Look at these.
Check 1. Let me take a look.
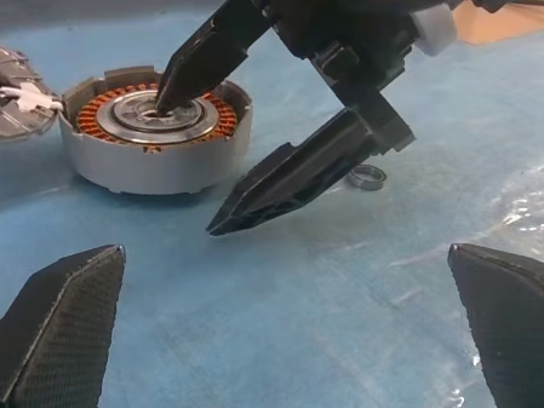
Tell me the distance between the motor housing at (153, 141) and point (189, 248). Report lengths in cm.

approx. 5.1 centimetres

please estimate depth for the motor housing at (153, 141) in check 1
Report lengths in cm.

approx. 20.9 centimetres

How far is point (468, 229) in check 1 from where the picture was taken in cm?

approx. 24.1 centimetres

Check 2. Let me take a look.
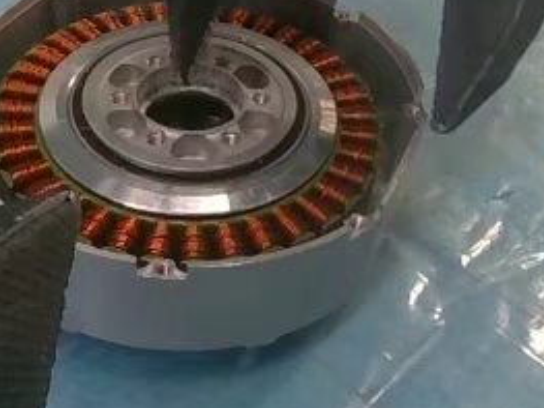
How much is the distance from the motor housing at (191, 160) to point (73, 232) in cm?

approx. 5.3 centimetres

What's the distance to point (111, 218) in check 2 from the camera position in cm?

approx. 14.2 centimetres

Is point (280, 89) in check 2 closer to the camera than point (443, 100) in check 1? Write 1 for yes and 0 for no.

1

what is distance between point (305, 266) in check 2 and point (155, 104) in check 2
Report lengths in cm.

approx. 4.6 centimetres

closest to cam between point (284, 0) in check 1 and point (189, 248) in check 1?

point (284, 0) in check 1

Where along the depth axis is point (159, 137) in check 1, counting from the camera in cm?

approx. 21.3 centimetres

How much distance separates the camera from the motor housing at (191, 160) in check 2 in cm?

approx. 15.1 centimetres

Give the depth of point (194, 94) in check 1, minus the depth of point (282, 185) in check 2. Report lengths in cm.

7.4 centimetres

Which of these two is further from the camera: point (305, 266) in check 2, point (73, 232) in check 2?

point (305, 266) in check 2

